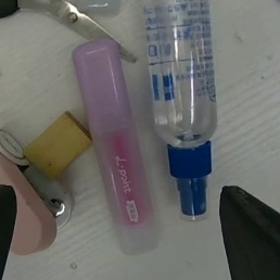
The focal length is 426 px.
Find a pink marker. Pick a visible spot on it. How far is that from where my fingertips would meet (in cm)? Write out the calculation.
Where the fingertips would meet: pixel (116, 194), depth ≈ 14.9 cm
Pink marker: pixel (117, 148), depth ≈ 22.0 cm
Ahead = object depth - fingertip depth = 22.0 - 14.9 = 7.1 cm
Right of the fingertips ≈ -0.2 cm
Down from the fingertips ≈ -1.6 cm
Distance = sqrt(ahead^2 + right^2 + down^2) = sqrt(7.1^2 + (-0.2)^2 + (-1.6)^2) = 7.3 cm
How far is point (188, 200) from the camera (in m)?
0.219
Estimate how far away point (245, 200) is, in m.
0.124
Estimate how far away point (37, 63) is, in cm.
22.6
